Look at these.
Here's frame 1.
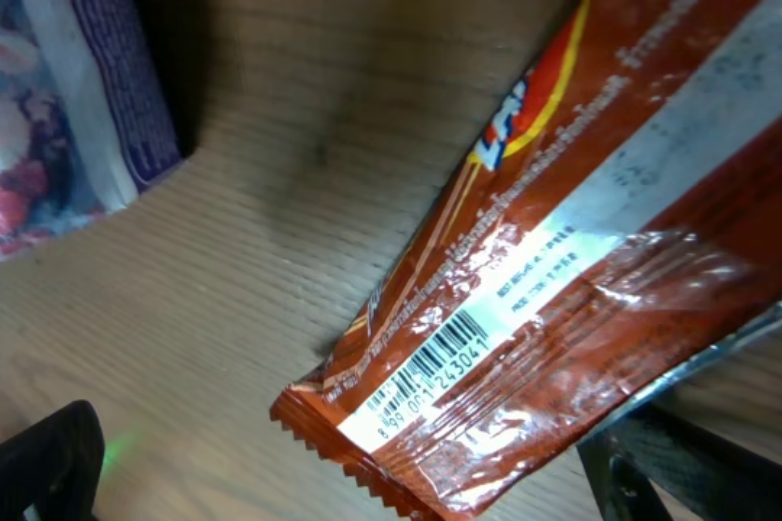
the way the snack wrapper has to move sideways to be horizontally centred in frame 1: left.
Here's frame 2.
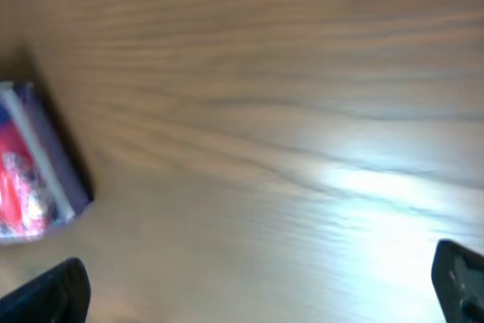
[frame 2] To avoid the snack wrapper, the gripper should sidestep right.
